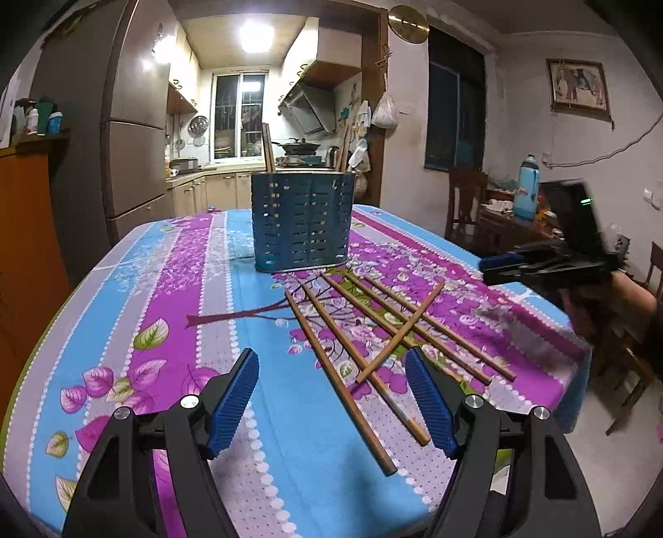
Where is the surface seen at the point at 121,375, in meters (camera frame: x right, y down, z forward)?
(-0.191, 0.086, 0.163)

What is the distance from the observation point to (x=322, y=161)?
2188 millimetres

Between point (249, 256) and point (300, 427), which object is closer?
point (300, 427)

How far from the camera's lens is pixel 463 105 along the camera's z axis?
157.9cm

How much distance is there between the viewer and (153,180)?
35.20 inches

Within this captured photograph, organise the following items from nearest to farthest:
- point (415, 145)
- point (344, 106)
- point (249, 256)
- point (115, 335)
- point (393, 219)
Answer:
point (115, 335)
point (249, 256)
point (393, 219)
point (415, 145)
point (344, 106)

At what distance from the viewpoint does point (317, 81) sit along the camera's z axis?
1778 millimetres

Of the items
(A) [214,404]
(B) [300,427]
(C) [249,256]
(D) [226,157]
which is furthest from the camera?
(D) [226,157]

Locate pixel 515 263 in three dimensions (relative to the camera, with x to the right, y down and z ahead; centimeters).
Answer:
(19.4, -1.9, 21.7)

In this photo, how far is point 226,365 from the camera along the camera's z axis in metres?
0.199

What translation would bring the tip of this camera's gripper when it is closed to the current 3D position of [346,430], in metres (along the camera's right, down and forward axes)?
(0.011, 0.068, 0.024)

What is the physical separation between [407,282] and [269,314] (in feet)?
0.651

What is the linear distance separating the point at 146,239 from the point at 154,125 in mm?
789

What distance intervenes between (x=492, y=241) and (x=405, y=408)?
1223mm

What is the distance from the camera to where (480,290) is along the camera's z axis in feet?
1.134

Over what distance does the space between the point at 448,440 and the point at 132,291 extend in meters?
0.396

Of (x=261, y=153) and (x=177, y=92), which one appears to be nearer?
(x=177, y=92)

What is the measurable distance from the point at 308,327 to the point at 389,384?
0.323ft

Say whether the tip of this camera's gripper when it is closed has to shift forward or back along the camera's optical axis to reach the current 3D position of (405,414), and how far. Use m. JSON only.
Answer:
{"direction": "forward", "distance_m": 0.033}

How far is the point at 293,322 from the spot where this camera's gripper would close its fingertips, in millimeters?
137

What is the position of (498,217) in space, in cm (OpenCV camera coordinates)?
(78.0, -30.0, 97.5)

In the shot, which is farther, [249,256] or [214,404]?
[249,256]

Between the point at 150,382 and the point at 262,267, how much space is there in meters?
0.227

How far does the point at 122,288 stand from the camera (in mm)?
290

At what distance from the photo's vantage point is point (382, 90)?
127.5 centimetres

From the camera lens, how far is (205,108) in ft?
8.360

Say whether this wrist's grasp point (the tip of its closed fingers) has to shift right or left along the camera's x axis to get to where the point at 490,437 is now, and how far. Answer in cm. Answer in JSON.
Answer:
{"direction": "right", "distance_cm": 4.5}
